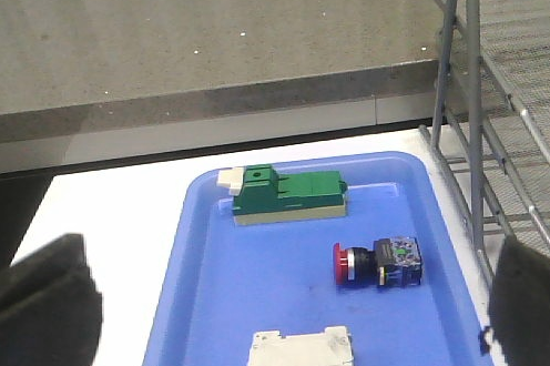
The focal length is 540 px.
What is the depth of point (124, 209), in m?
0.62
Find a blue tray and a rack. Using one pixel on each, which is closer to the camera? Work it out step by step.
Blue tray: at (237, 281), depth ≈ 51.2 cm
Rack: at (546, 83), depth ≈ 44.5 cm
Compare the depths: 44.5 < 51.2
Closer: rack
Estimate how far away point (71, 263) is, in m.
0.09
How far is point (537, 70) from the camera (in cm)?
46.3
